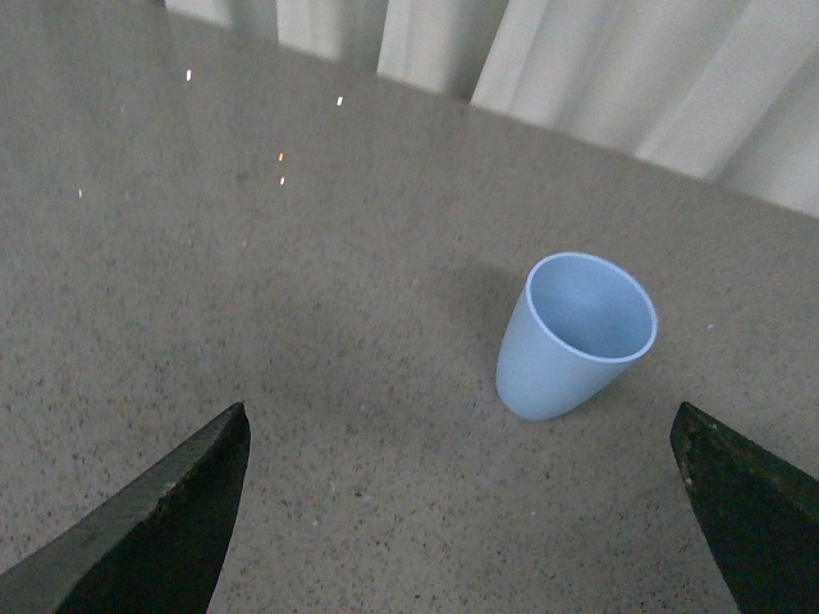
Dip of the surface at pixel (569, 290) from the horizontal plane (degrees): 79
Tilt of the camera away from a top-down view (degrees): 40
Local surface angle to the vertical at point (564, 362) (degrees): 8
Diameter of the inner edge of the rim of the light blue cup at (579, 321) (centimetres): 7.4
